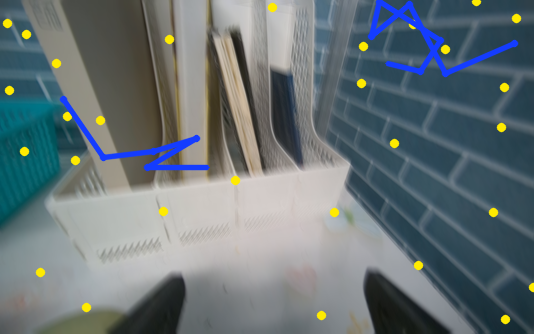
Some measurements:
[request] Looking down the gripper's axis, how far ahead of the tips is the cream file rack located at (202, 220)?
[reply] roughly 11.4 cm
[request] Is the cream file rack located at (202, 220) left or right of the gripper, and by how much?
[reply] 8.2 cm to the left
